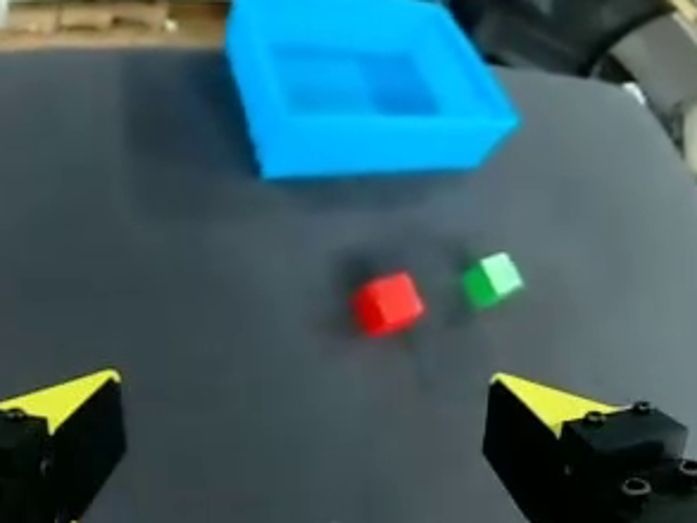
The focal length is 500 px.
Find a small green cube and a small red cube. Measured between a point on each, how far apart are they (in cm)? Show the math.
Small green cube: pixel (491, 279), depth ≈ 35.7 cm
Small red cube: pixel (386, 305), depth ≈ 31.4 cm
Difference across the image ≈ 8.8 cm
Depth difference = 35.7 - 31.4 = 4.3 cm
Distance = √(difference across the image² + depth difference²) = √(8.8² + 4.3²) = 9.8 cm
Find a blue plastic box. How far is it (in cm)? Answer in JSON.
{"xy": [355, 79], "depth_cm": 48.1}
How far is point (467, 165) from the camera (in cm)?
45.3
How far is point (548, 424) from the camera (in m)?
0.081
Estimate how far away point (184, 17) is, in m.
1.584
